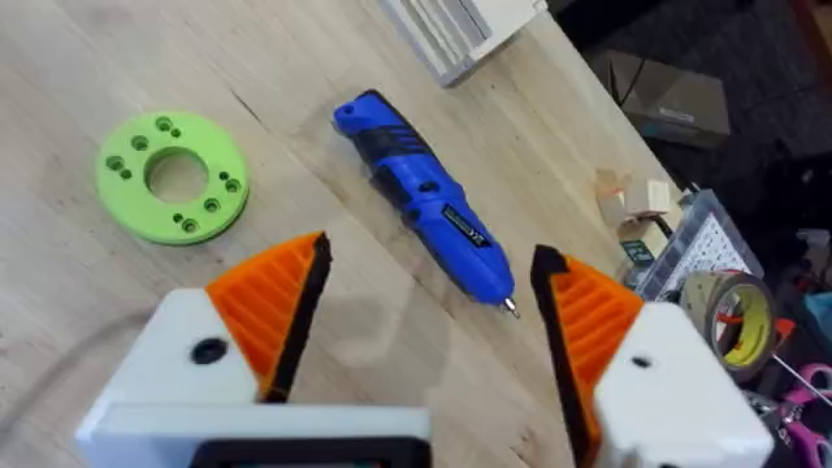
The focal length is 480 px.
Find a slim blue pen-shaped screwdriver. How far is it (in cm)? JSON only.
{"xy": [423, 206], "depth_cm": 36.7}
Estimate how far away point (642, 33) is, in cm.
193.3
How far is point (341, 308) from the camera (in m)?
0.365
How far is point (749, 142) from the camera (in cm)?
215.8
